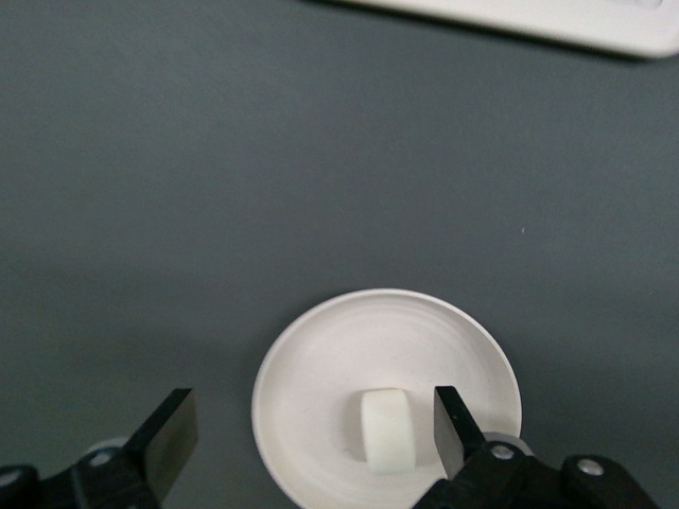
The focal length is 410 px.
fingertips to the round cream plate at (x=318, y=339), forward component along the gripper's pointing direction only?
about 14.5 cm
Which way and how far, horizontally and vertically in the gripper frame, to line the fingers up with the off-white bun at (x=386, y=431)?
4.3 cm right, 7.9 cm down
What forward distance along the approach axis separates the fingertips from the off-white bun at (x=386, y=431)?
about 13.7 cm
